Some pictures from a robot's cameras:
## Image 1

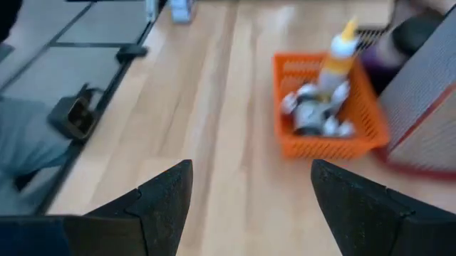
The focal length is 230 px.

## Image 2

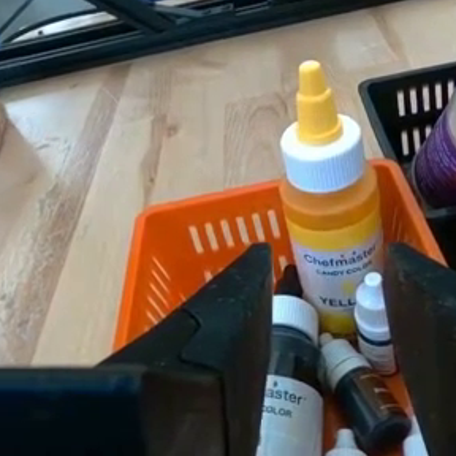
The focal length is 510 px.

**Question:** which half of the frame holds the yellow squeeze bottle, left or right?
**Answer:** Right.

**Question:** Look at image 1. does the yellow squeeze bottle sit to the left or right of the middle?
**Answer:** Right.

